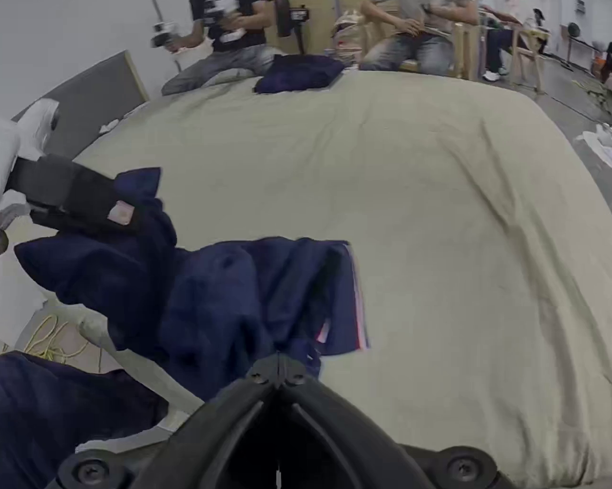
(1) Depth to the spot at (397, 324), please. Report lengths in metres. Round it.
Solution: 0.28 m
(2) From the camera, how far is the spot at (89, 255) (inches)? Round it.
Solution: 6 in
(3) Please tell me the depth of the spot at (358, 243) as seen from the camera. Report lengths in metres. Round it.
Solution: 0.36 m
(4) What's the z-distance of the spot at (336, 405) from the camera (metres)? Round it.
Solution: 0.07 m
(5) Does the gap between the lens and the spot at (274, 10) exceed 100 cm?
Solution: yes
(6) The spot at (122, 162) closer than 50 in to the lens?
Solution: yes
